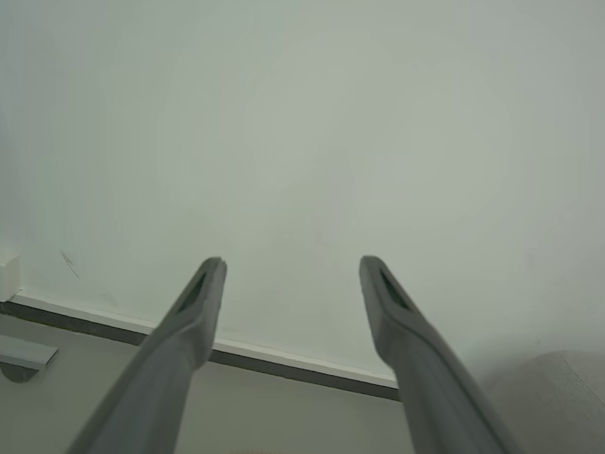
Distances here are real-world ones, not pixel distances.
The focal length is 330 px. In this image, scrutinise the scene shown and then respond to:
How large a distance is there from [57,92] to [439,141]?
2.091 feet

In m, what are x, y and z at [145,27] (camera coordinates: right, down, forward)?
(-0.237, -0.302, 0.486)

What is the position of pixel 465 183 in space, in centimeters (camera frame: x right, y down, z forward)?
(28.9, -7.7, 60.1)

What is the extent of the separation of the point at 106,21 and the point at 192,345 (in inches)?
23.26

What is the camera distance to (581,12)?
501 mm

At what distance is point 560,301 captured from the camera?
709 millimetres

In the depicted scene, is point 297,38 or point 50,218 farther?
point 50,218

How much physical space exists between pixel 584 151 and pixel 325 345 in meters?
0.611

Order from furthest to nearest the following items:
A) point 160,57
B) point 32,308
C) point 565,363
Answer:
point 32,308 → point 565,363 → point 160,57

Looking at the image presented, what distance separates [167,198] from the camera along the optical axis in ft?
1.929

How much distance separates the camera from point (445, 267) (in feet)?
2.185

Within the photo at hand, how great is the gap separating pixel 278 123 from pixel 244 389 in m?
0.555

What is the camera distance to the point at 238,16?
488 mm

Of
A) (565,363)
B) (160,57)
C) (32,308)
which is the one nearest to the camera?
(160,57)

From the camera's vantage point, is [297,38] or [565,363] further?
[565,363]

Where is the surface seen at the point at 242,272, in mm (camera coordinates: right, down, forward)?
(-121, 92, 654)

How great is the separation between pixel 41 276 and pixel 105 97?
404mm

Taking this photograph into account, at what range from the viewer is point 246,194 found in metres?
0.592

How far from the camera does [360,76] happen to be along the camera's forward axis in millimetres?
527

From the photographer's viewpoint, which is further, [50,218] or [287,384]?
[287,384]

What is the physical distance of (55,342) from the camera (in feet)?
2.122

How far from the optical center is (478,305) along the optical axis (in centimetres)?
70.6

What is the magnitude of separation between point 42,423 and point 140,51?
0.635 metres
